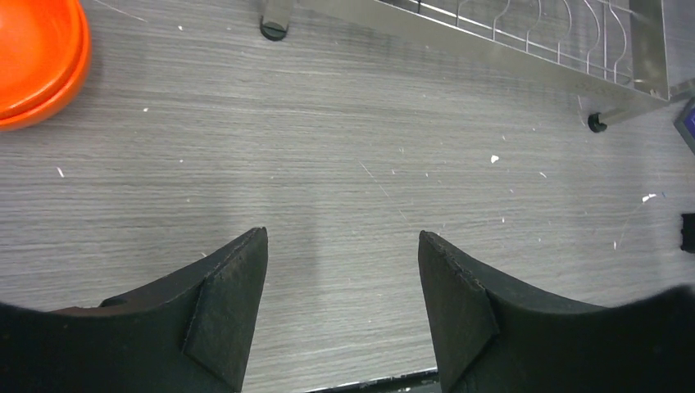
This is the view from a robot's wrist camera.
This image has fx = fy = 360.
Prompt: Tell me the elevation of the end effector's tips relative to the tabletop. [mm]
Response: 139 millimetres

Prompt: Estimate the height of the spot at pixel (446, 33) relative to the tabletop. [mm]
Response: 70 millimetres

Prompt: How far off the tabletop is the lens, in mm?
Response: 282 millimetres

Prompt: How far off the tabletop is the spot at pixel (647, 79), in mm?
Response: 64 millimetres

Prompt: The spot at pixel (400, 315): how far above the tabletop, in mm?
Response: 0 millimetres

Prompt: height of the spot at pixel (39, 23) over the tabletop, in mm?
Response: 44 millimetres

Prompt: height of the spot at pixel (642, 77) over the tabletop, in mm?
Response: 58 millimetres

